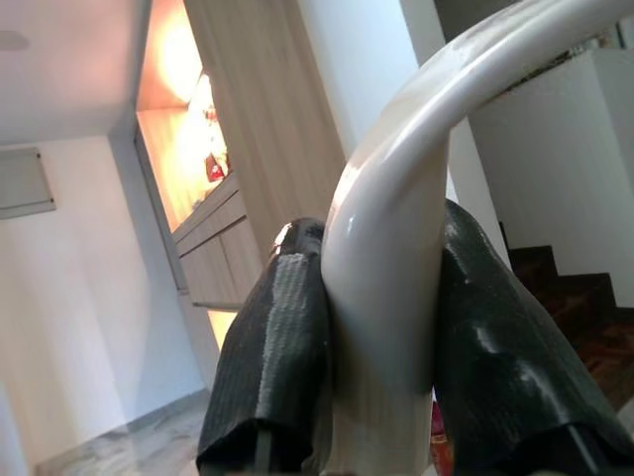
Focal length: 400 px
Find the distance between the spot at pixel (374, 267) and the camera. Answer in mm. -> 61 millimeters.
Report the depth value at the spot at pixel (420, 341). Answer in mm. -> 68 millimeters.
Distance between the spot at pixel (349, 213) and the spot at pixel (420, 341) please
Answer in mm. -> 26 millimeters.
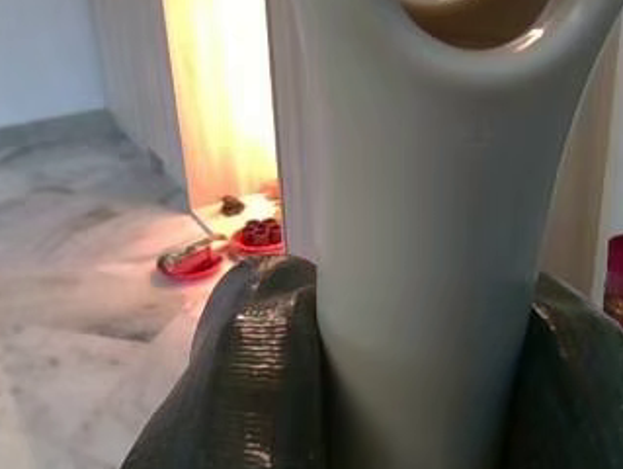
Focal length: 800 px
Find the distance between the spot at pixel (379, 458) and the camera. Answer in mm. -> 79 millimeters.
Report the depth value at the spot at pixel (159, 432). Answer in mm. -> 74 millimeters.
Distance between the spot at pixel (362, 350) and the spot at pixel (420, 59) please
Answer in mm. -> 28 millimeters.
